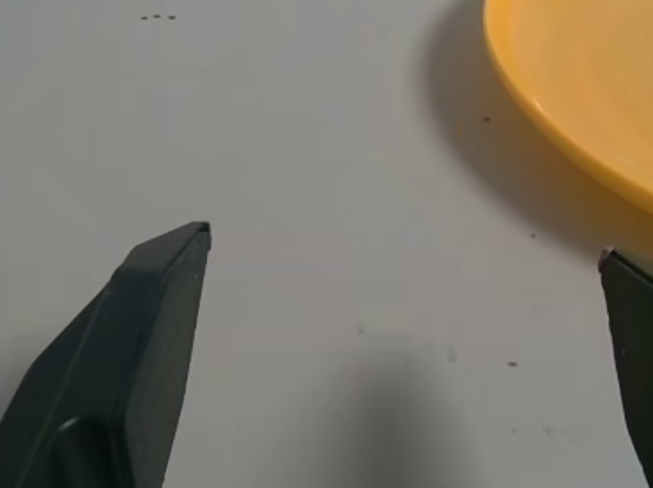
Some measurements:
- range to pixel <361, 133>: 21.2 cm
- estimated depth of pixel <476, 451>: 15.0 cm
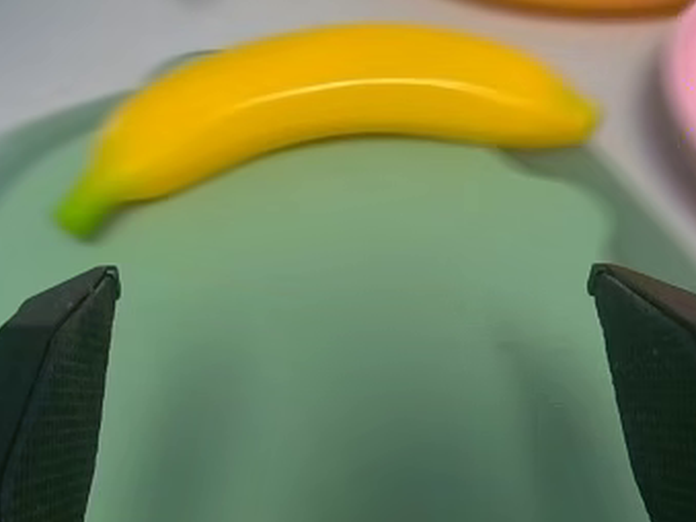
- range to pixel <17, 112>: 28.6 cm
- estimated depth of pixel <341, 101>: 24.4 cm
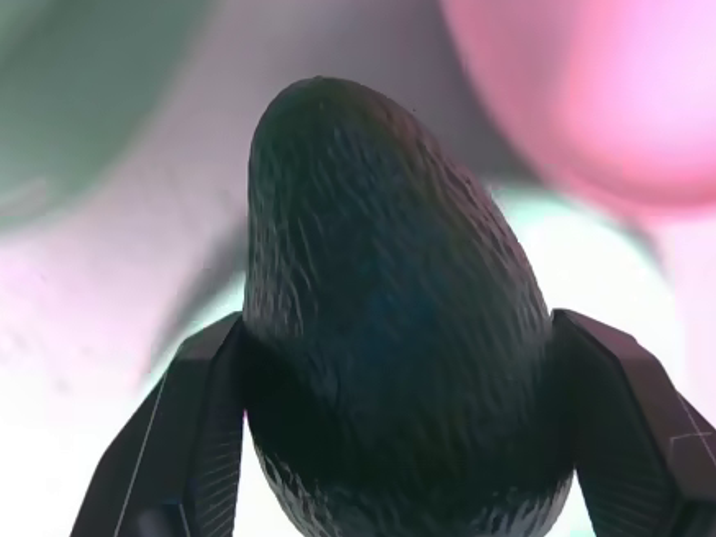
- range to pixel <407, 467>: 9.1 cm
- estimated depth of pixel <72, 303>: 16.1 cm
